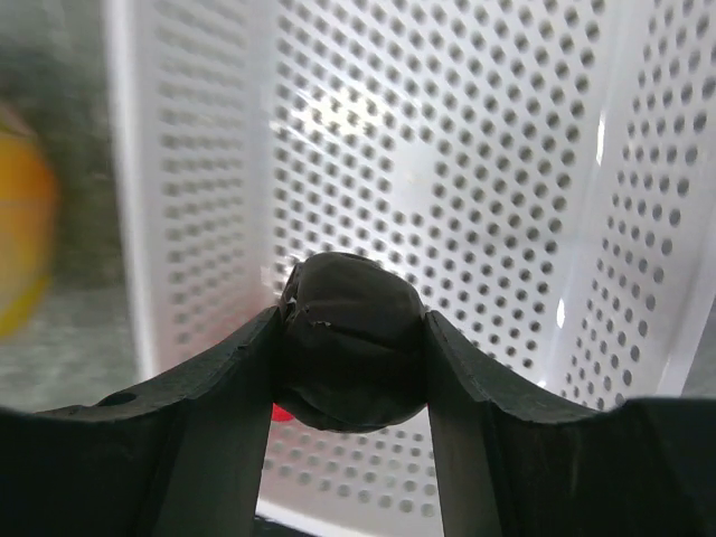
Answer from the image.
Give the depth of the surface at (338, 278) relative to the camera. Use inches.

5.2 in

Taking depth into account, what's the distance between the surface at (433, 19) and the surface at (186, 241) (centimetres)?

17.3 cm

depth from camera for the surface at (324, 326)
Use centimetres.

11.9 cm

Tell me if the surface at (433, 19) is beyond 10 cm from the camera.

Yes

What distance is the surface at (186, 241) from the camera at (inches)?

9.1 in

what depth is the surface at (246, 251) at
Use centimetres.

27.7 cm

